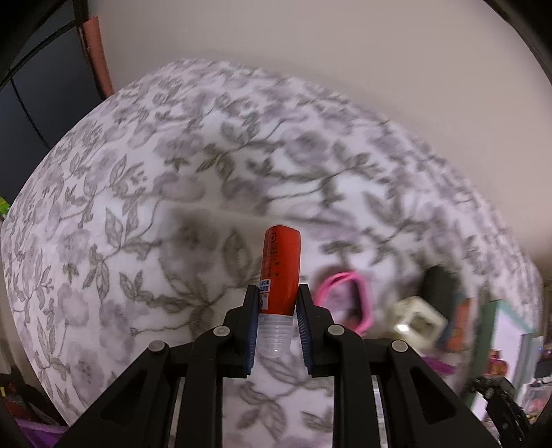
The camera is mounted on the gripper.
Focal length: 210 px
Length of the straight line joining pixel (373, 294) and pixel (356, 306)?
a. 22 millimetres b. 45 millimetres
a.

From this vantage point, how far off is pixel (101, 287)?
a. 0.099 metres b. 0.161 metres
b.

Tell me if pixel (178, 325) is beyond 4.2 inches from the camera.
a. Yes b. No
a.

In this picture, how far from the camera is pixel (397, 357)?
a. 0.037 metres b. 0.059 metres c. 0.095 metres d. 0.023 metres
b.

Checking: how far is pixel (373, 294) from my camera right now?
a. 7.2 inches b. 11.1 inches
a.

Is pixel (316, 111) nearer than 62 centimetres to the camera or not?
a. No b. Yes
b.

